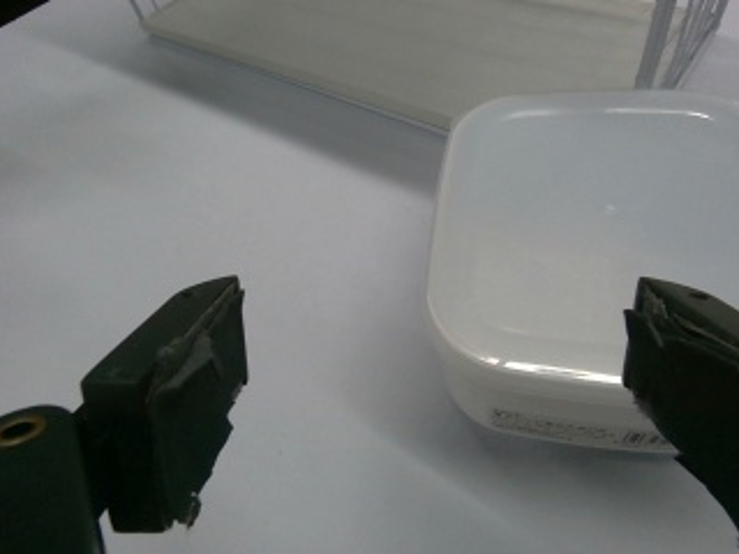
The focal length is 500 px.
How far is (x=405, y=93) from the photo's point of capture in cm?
29.7

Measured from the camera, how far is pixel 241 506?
0.637 feet

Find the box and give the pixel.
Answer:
(626,248)

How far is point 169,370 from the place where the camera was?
0.07 metres

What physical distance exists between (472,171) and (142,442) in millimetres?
147

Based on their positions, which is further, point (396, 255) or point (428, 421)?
point (396, 255)

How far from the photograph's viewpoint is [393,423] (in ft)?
0.66

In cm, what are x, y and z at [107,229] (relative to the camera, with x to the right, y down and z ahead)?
(-15.1, -2.7, 29.7)

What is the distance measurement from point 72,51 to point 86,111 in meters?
0.10

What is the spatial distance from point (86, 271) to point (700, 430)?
29.2 centimetres

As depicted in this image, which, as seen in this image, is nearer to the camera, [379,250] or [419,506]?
[419,506]

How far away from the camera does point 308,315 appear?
238 mm

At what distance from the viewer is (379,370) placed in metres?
0.21

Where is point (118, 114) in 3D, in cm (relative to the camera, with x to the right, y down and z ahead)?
(-17.8, -11.6, 36.5)

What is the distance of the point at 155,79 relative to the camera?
384 mm

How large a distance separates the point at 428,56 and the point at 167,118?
0.601ft

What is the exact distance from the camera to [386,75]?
1.016 feet

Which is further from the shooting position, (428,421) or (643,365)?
(428,421)
